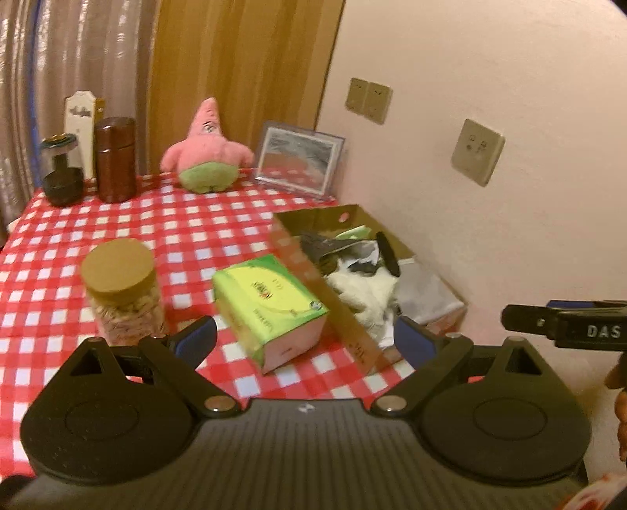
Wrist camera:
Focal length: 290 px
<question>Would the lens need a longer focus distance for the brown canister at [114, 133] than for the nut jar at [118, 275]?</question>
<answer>yes</answer>
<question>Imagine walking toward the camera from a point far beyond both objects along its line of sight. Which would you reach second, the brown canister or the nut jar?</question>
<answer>the nut jar</answer>
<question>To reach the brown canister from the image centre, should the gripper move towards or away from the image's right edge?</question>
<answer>away from</answer>
